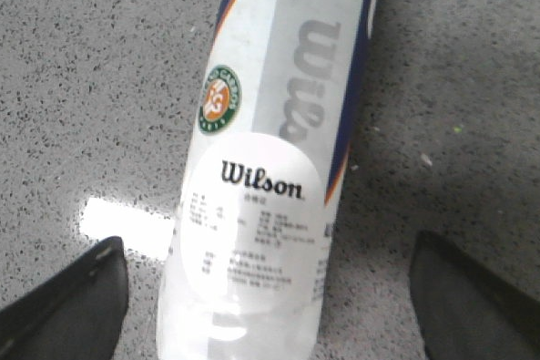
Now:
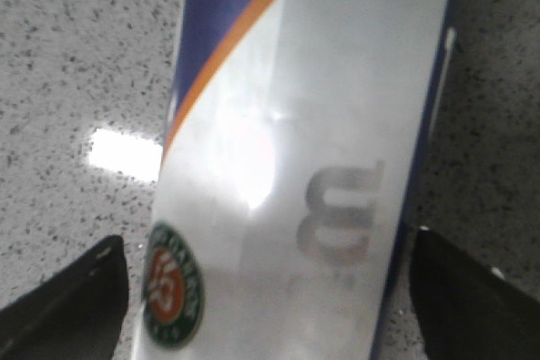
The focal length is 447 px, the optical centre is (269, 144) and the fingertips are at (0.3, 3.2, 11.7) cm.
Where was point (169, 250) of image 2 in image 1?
[220, 78]
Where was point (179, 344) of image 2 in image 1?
[225, 126]
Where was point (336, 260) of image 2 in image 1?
[316, 72]
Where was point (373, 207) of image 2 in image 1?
[335, 48]
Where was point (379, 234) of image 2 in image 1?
[339, 64]
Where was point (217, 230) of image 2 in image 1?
[249, 58]
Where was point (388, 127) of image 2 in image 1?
[342, 5]
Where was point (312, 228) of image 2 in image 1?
[302, 53]
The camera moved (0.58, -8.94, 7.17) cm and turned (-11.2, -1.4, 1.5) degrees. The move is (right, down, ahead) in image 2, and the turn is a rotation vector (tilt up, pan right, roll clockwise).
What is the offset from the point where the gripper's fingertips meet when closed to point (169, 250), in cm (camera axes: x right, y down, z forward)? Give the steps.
In image 1: (220, 78)
Lens distortion: small
Without the rotation = (220, 78) rotated by (11.2, 1.4, -1.5) degrees = (226, -14)
Shift in y = -14 - 250 = -264 px
Pixels from centre = -14 - 144 = -158 px
Depth = (focal length * move down - pixels from centre * move ahead) / shift = (447 * (-8.94) - (-158) * 7.17) / (-264) = (-3996.18 - (-1132.86)) / (-264) = -2863.32 / (-264) = 10.8 cm
Right of the camera = (x - centre x) * depth / focal length = (169 - 269) * 10.8 / 447 = -2.4 cm
Down from the camera = (y - centre y) * depth / focal length = (250 - 144) * 10.8 / 447 = 2.6 cm
Offset = (right, down, depth) - fingertips = (-2.4, 2.6, 10.8) - (0.3, 3.2, 11.7) = (-2.7, -0.6, -0.9) cm
Would the fingertips close on that exact spot? maybe
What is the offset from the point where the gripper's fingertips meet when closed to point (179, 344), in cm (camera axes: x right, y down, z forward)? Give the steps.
In image 1: (225, 126)
Lens distortion: small
Without the rotation = (225, 126) rotated by (11.2, 1.4, -1.5) degrees = (233, 38)
Shift in y = 38 - 344 = -306 px
Pixels from centre = 38 - 144 = -106 px
Depth = (focal length * move down - pixels from centre * move ahead) / shift = (447 * (-8.94) - (-106) * 7.17) / (-306) = (-3996.18 - (-760.02)) / (-306) = -3236.16 / (-306) = 10.6 cm
Right of the camera = (x - centre x) * depth / focal length = (179 - 269) * 10.6 / 447 = -2.1 cm
Down from the camera = (y - centre y) * depth / focal length = (344 - 144) * 10.6 / 447 = 4.7 cm
Offset = (right, down, depth) - fingertips = (-2.1, 4.7, 10.6) - (0.3, 3.2, 11.7) = (-2.4, 1.5, -1.1) cm
Would the fingertips close on that exact spot? maybe
